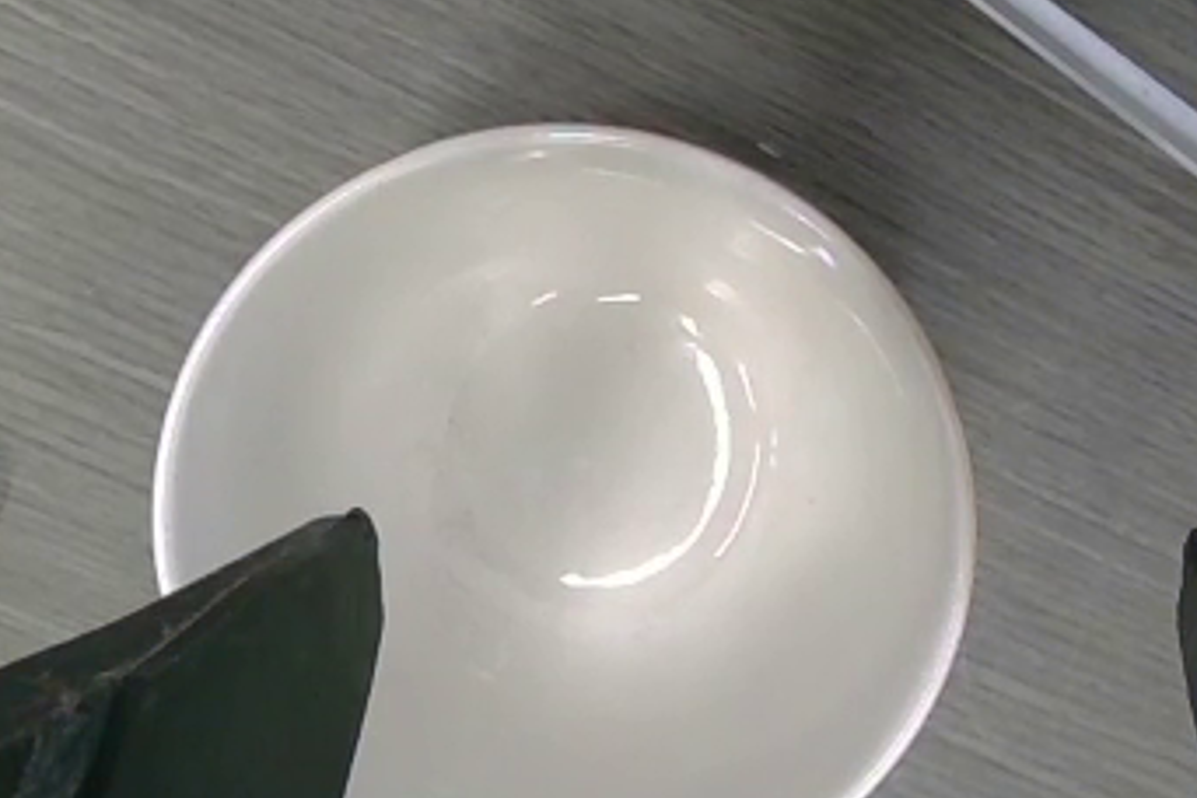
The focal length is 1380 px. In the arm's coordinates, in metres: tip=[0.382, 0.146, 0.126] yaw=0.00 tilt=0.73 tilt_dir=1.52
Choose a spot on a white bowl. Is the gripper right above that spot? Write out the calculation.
White bowl: pixel (635, 418)
Going straight down, the gripper lands at: (756, 415)
Error right in the picture ≈ -0.022 m
Error up in the picture ≈ -0.002 m
Picture right, in the arm's axes = (cos(yaw), sin(yaw)) = (cos(0.00), sin(0.00)) = (1.000, 0.000)
Picture up, in the arm's axes = (-sin(yaw), cos(yaw)) = (0.000, 1.000)
Move = error right * picture right + error up * picture up = -0.022 * (1.000, 0.000) + (-0.002) * (0.000, 1.000) = (-0.022, -0.002) m
Target = tip + move = (0.382, 0.146) + (-0.022, -0.002) = (0.360, 0.144) m
Length of the move = sqrt((-0.022)^2 + (-0.002)^2) = 0.022 m
Lined up (within 0.02 m)? 0.022 >= 0.02, so no
